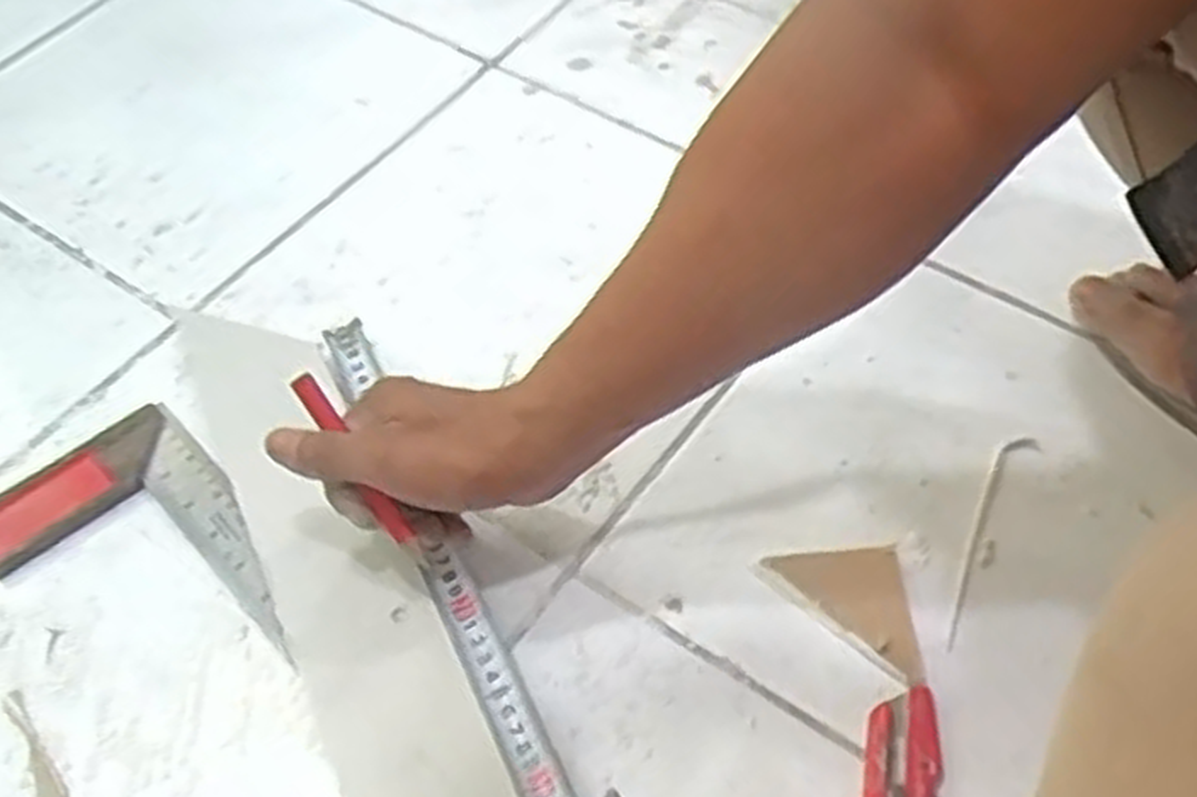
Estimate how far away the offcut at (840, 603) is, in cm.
55.8
